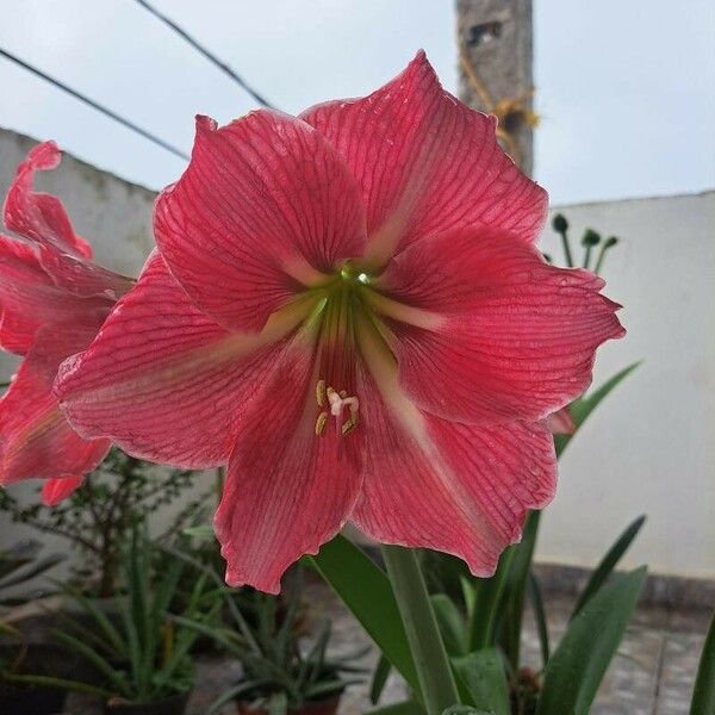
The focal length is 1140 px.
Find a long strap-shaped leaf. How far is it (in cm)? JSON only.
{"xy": [533, 524], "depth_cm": 58.0}
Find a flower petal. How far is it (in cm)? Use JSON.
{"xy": [166, 374], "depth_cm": 34.5}
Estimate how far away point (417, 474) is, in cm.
35.8
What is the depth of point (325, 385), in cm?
36.2
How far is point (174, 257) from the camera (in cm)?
33.5
